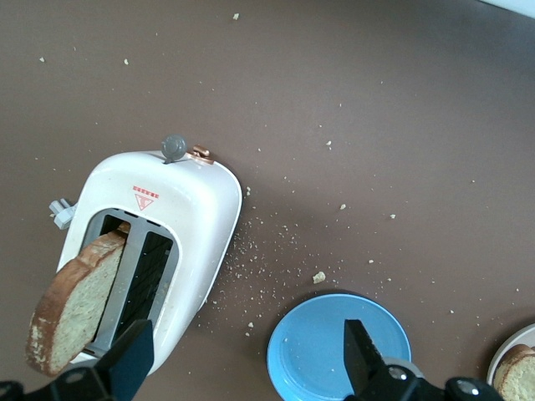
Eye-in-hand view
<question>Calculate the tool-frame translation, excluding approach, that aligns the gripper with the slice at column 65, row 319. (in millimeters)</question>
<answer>145 millimeters left and 32 millimeters down</answer>
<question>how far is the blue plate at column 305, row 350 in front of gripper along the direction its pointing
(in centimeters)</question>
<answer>29.0 centimeters</answer>
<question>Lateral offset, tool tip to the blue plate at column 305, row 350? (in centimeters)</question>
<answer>6.1 centimeters right</answer>
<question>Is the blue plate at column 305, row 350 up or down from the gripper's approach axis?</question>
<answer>down</answer>
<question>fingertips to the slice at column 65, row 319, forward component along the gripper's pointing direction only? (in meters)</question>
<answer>0.076 meters</answer>
